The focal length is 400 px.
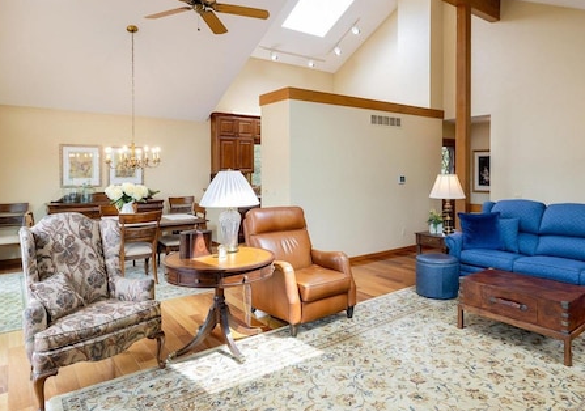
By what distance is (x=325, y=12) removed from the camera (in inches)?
295

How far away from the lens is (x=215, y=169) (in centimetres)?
792

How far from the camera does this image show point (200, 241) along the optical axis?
3.06 m

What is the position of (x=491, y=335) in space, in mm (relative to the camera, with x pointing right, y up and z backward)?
(1643, -1071, -3175)

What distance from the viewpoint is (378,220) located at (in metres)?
6.05

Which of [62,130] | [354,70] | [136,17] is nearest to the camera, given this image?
[136,17]

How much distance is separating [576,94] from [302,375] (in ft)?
16.0

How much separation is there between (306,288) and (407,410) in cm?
130

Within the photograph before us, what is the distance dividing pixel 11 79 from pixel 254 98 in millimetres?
3971

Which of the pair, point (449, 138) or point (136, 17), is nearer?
point (136, 17)

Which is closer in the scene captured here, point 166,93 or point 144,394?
point 144,394

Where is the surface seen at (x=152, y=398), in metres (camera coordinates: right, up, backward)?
(-0.84, -1.17, -2.51)

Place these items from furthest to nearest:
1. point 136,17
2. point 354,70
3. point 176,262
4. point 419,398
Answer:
point 354,70 → point 136,17 → point 176,262 → point 419,398

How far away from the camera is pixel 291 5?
6.93 meters

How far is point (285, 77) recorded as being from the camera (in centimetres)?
859

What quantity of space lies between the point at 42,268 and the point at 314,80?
289 inches

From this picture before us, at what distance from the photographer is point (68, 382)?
9.10 feet

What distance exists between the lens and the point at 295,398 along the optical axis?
7.94 ft

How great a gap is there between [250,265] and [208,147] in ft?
18.0

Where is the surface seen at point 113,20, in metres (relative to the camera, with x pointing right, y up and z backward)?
(-2.23, 2.32, -5.16)

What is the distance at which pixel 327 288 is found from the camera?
3.43m

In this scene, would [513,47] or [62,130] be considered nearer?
[513,47]

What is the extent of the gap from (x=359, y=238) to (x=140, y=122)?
4.37m
